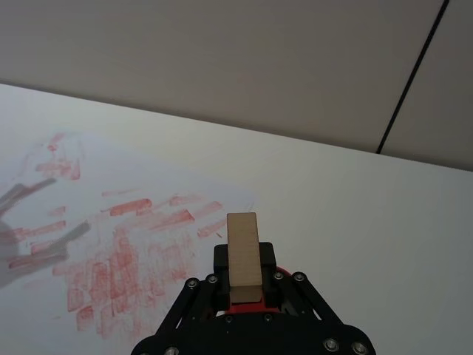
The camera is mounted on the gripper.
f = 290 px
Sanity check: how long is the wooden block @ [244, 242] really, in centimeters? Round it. 5 centimeters
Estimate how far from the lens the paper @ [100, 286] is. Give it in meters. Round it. 0.26 meters
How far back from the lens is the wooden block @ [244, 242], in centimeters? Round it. 17 centimeters
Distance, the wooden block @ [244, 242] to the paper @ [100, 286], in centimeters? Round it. 16 centimeters
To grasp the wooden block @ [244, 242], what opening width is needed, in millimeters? 17 millimeters
